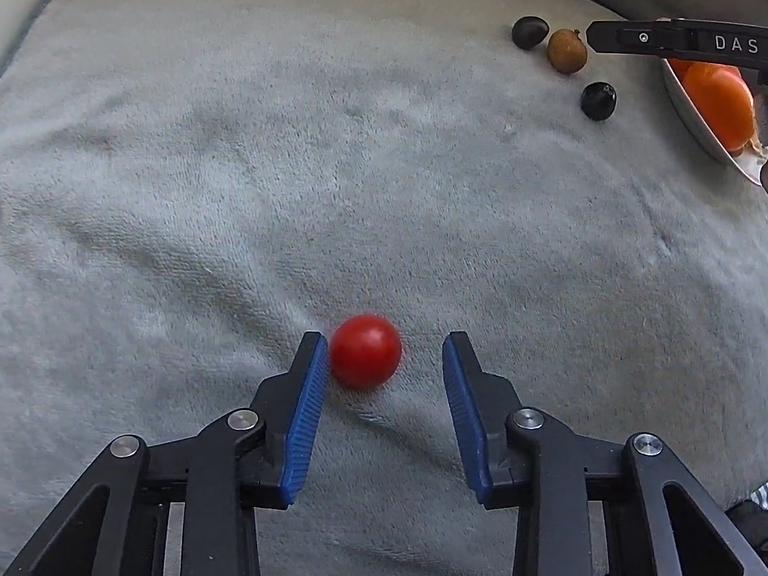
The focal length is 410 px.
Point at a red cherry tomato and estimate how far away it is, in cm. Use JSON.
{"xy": [366, 351], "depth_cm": 12.3}
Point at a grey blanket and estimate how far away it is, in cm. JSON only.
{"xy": [263, 145], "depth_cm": 16.1}
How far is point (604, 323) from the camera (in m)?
0.169
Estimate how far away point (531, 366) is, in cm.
15.2
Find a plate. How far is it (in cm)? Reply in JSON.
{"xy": [697, 125], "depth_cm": 23.0}
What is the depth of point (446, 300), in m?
0.154
